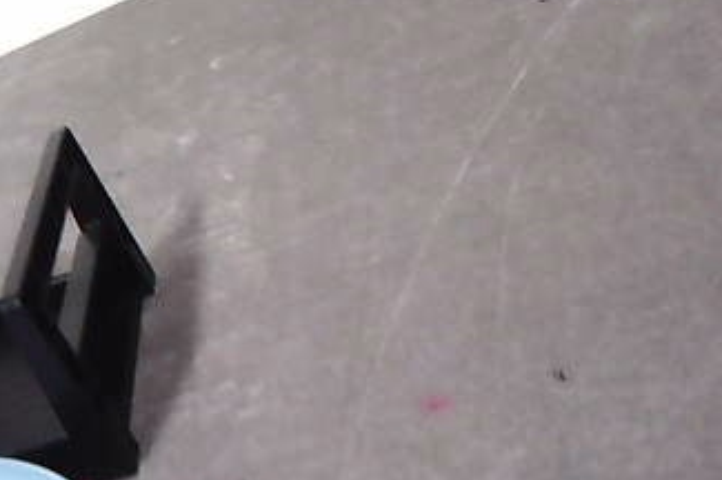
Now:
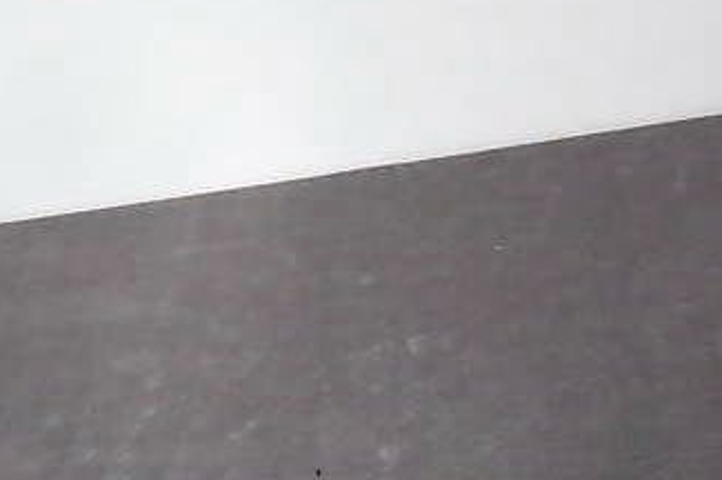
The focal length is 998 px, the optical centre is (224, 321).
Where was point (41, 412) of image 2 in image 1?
out of view
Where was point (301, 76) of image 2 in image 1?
out of view
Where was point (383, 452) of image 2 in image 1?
[179, 140]
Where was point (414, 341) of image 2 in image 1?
[213, 62]
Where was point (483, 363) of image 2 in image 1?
[275, 52]
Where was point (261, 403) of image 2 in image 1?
hidden
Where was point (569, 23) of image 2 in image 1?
out of view
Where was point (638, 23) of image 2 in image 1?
out of view
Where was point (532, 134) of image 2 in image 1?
out of view
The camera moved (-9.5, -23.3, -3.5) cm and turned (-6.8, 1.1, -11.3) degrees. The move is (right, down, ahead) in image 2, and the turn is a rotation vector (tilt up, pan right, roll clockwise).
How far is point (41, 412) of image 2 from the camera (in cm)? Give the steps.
Match in image 1: out of view, so can't triangulate
Depth by eye ~ 63.9 cm
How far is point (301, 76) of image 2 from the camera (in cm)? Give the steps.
Match in image 1: out of view, so can't triangulate
Depth by eye ~ 71.0 cm
